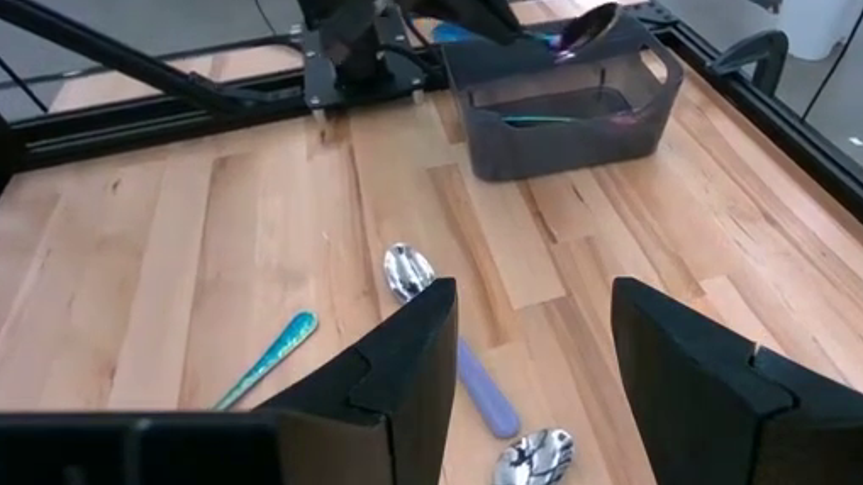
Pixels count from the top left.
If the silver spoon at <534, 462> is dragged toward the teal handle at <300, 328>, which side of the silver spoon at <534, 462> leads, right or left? Left.
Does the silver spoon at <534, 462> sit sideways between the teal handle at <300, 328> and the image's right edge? Yes.
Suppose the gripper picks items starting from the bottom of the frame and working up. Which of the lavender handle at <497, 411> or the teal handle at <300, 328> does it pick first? The lavender handle.
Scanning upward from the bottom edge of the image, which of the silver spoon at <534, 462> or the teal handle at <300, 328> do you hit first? The silver spoon.
